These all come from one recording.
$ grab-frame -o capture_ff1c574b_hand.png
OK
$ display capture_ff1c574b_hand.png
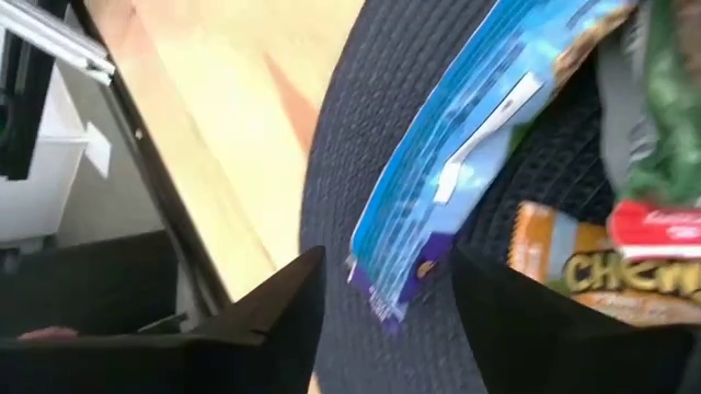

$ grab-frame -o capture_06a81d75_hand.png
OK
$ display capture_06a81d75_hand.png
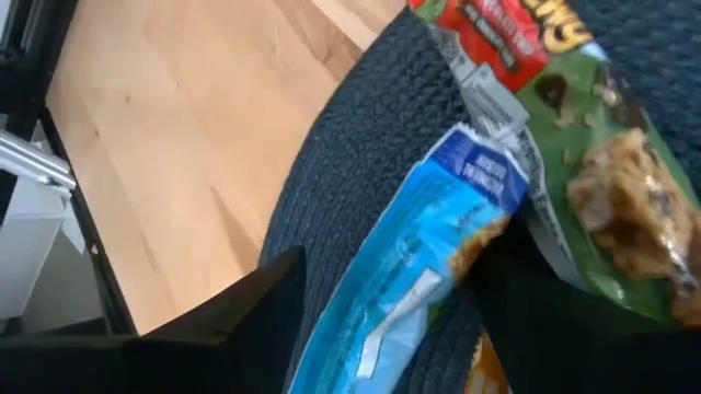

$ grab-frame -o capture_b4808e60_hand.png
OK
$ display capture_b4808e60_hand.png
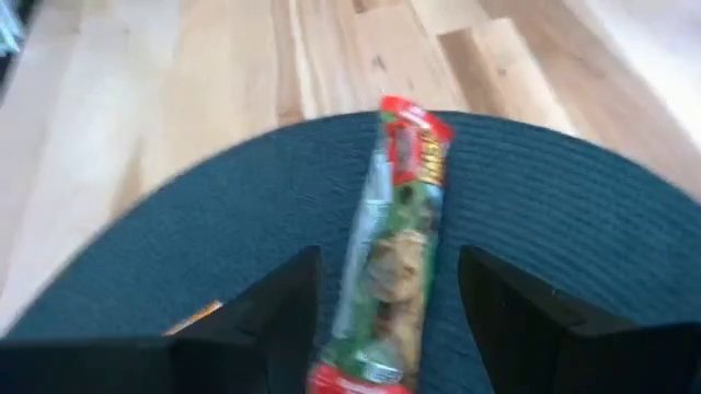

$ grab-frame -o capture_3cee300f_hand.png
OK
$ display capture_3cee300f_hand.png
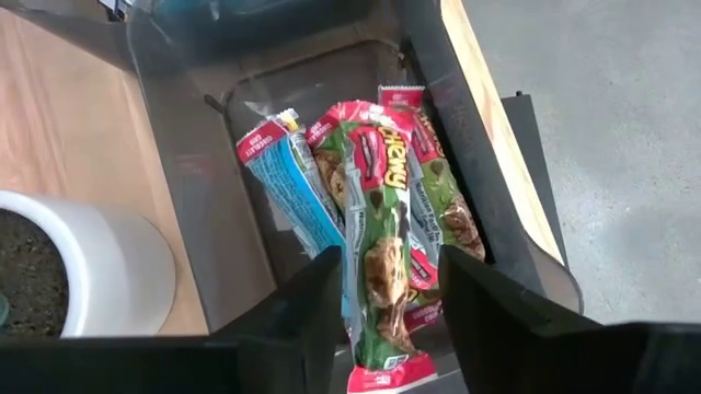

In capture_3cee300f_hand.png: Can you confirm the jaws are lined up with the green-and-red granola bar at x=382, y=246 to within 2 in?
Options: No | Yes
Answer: Yes
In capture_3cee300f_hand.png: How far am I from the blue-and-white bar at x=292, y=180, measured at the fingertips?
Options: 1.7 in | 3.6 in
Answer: 3.6 in
